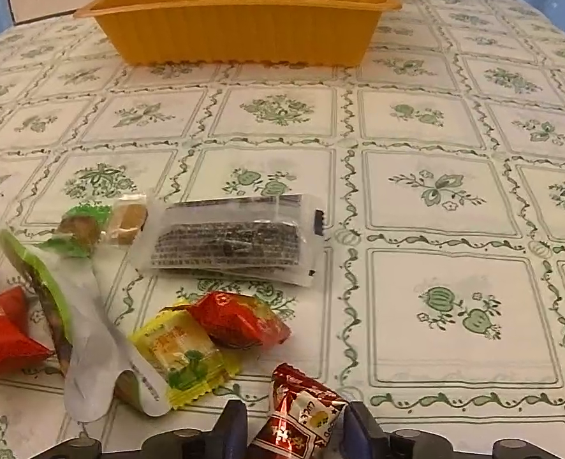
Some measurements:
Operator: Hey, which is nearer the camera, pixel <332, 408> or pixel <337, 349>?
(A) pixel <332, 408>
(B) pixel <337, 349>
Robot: A
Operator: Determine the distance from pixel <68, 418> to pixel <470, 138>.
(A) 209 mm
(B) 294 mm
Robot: B
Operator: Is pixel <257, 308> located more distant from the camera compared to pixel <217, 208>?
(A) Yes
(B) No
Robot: B
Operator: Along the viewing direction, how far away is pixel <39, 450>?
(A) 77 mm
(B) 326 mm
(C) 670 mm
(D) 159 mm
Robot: D
